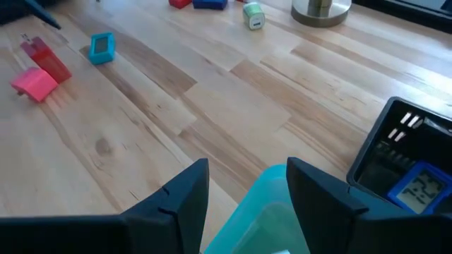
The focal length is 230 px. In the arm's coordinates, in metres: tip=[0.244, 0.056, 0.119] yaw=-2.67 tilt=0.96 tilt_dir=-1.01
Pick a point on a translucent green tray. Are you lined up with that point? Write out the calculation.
Translucent green tray: at (268, 211)
Going straight down, the gripper lands at: (259, 222)
Error right in the image ≈ 0.009 m
Error up in the image ≈ 0.011 m
Image right, in the arm's axes = (cos(yaw), sin(yaw)) = (cos(-2.67), sin(-2.67)) = (-0.891, -0.454)
Image up, in the arm's axes = (-sin(yaw), cos(yaw)) = (0.454, -0.891)
Move = error right × image right + error up × image up = 0.009 × (-0.891, -0.454) + 0.011 × (0.454, -0.891) = (-0.003, -0.014) m
Target = tip + move = (0.244, 0.056) + (-0.003, -0.014) = (0.241, 0.042) m
Distance to move = √((-0.003)² + (-0.014)²) = 0.014 m
Lined up (within 0.02 m)? 0.014 < 0.02, so yes
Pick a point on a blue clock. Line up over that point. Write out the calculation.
Blue clock: at (417, 190)
Going straight down, the gripper lands at: (259, 222)
Error right in the image ≈ 0.147 m
Error up in the image ≈ 0.023 m
Image right, in the arm's axes = (cos(yaw), sin(yaw)) = (cos(-2.67), sin(-2.67)) = (-0.891, -0.454)
Image up, in the arm's axes = (-sin(yaw), cos(yaw)) = (0.454, -0.891)
Move = error right × image right + error up × image up = 0.147 × (-0.891, -0.454) + 0.023 × (0.454, -0.891) = (-0.121, -0.087) m
Target = tip + move = (0.244, 0.056) + (-0.121, -0.087) = (0.123, -0.031) m
Distance to move = √((-0.121)² + (-0.087)²) = 0.149 m
Lined up before the move (within 0.02 m)? 0.149 ≥ 0.02, so no
